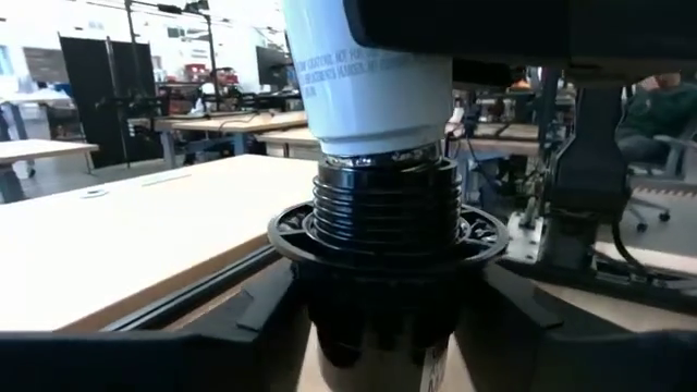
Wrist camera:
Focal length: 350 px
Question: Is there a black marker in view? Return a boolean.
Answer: false

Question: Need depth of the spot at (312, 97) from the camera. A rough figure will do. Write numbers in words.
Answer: seven centimetres

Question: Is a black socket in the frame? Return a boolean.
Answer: true

